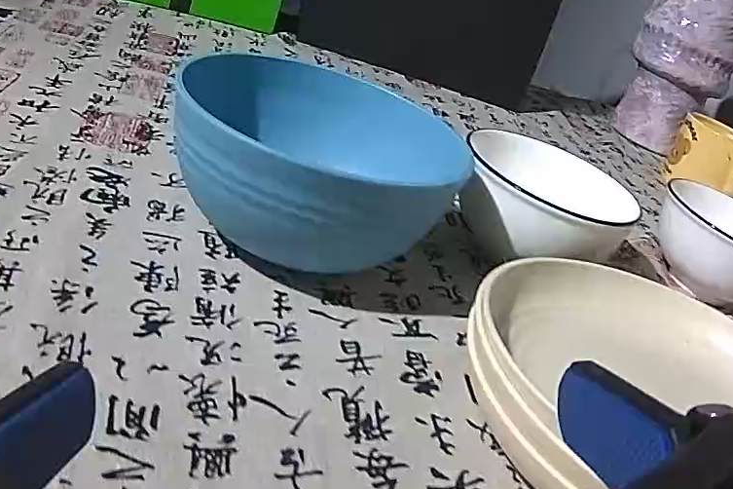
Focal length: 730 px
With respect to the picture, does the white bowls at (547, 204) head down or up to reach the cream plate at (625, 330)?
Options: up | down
down
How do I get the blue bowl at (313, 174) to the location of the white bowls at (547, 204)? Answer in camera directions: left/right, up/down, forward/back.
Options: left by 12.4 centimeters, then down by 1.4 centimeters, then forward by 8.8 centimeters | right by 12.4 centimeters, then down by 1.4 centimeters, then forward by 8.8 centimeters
right by 12.4 centimeters, then down by 1.4 centimeters, then forward by 8.8 centimeters
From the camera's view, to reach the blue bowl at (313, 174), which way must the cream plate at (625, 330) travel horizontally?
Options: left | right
left
